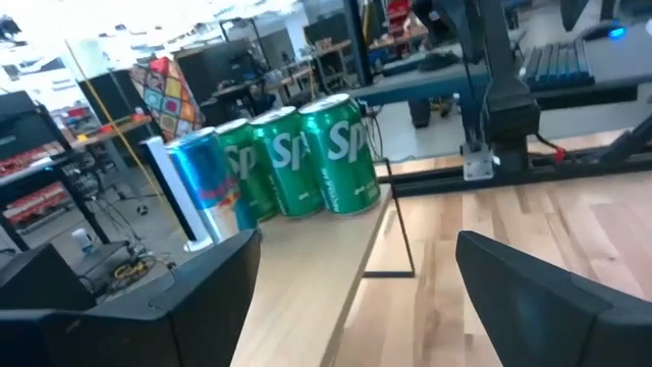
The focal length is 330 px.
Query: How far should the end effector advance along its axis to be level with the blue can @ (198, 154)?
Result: The blue can @ (198, 154) is 8.1 in ahead.
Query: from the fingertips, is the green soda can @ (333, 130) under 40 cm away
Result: yes
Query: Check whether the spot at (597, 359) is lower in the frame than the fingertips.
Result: Yes.
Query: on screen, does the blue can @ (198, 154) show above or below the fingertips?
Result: The blue can @ (198, 154) appears above the fingertips in the shot.
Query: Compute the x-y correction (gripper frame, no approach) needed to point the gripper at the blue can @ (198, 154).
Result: It's 5.3 in to the left and 0.9 in down.
